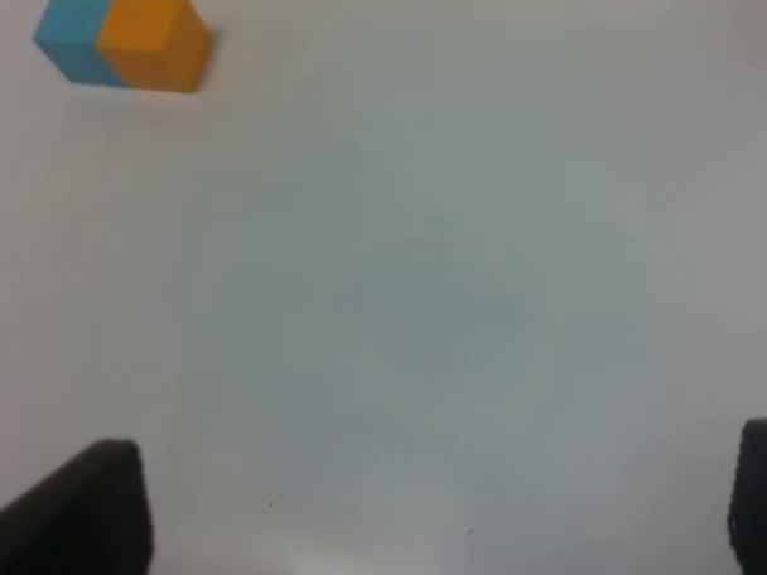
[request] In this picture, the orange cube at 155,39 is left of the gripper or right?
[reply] left
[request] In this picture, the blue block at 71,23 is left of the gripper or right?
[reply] left
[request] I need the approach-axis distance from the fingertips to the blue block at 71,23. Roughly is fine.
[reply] ~35 cm
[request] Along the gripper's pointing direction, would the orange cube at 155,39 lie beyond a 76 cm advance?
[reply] no
